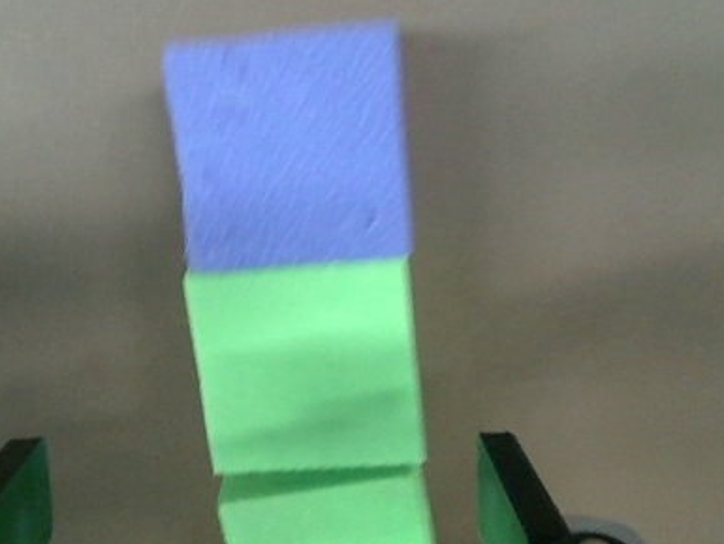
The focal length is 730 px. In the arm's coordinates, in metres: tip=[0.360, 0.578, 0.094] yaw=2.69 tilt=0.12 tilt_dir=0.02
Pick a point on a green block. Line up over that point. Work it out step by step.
Green block: at (303, 366)
Spot straight below the gripper: (290, 369)
Gap right in the picture ≈ 0.004 m
Gap up in the picture ≈ 0.001 m
Picture right, in the arm's axes = (cos(yaw), sin(yaw)) = (cos(2.69), sin(2.69)) = (-0.900, 0.436)
Picture up, in the arm's axes = (-sin(yaw), cos(yaw)) = (-0.436, -0.900)
Move = gap right × picture right + gap up × picture up = 0.004 × (-0.900, 0.436) + 0.001 × (-0.436, -0.900) = (-0.004, 0.001) m
New position = tip + move = (0.360, 0.578) + (-0.004, 0.001) = (0.356, 0.579) m
Distance to move = √((-0.004)² + 0.001²) = 0.004 m
Lined up already (within 0.02 m)? 0.004 < 0.02, so yes
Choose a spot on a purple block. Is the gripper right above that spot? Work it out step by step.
Purple block: at (288, 145)
Spot straight below the gripper: (290, 369)
Gap right in the picture ≈ 0.002 m
Gap up in the picture ≈ 0.063 m
Picture right, in the arm's axes = (cos(yaw), sin(yaw)) = (cos(2.69), sin(2.69)) = (-0.900, 0.436)
Picture up, in the arm's axes = (-sin(yaw), cos(yaw)) = (-0.436, -0.900)
Move = gap right × picture right + gap up × picture up = 0.002 × (-0.900, 0.436) + 0.063 × (-0.436, -0.900) = (-0.029, -0.056) m
New position = tip + move = (0.360, 0.578) + (-0.029, -0.056) = (0.331, 0.522) m
Distance to move = √((-0.029)² + (-0.056)²) = 0.063 m
Lined up (within 0.02 m)? 0.063 ≥ 0.02, so no
